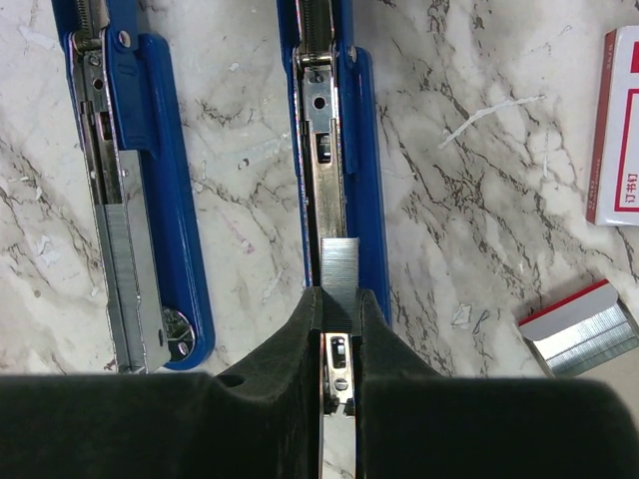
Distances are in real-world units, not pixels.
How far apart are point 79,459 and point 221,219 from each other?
0.174 metres

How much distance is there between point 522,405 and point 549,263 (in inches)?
6.18

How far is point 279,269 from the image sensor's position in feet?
0.656

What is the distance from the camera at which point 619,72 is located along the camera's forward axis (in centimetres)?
13.8

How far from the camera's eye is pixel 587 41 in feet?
0.484

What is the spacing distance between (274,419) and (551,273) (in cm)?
15.5

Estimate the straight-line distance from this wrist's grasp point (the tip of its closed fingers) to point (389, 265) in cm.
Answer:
4.3

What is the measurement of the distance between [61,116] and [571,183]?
227 mm

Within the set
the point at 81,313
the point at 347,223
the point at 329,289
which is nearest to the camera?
the point at 329,289

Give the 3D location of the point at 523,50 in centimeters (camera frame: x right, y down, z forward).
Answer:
(7.6, -7.0, 15.4)

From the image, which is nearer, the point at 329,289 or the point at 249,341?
the point at 329,289

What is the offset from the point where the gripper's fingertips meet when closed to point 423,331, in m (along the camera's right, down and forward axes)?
(0.037, 0.021, 0.039)

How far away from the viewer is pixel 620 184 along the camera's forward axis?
0.145 m

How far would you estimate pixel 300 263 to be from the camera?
0.197m

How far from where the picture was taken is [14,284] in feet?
0.798

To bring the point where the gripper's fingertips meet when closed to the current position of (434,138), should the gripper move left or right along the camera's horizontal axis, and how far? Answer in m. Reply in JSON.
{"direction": "right", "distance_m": 0.037}

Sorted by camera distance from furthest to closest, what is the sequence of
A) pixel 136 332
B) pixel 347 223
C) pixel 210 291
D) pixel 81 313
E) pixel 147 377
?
1. pixel 81 313
2. pixel 210 291
3. pixel 136 332
4. pixel 347 223
5. pixel 147 377

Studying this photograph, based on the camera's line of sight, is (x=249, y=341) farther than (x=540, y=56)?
Yes

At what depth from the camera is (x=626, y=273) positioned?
16.0 centimetres

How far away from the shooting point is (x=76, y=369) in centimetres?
24.5

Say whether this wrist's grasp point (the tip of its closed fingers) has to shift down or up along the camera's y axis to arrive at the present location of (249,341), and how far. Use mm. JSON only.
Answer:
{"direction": "down", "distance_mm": 30}

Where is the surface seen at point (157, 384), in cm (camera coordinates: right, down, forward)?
(-1.3, 1.1, 3.5)

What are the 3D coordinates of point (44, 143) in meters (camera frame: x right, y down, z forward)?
(-0.131, -0.046, 0.219)

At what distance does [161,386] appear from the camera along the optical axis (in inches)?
1.37

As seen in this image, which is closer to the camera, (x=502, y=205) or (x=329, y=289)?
(x=329, y=289)
